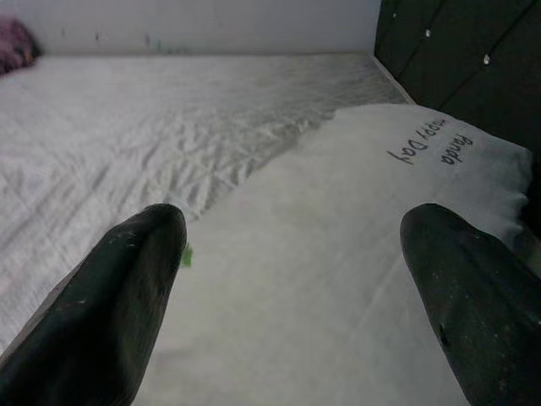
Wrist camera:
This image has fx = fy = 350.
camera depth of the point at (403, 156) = 0.387 m
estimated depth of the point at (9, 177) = 0.658 m
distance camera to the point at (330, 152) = 0.407 m
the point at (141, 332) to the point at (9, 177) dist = 0.767 m
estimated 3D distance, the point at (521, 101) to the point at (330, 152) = 0.364 m
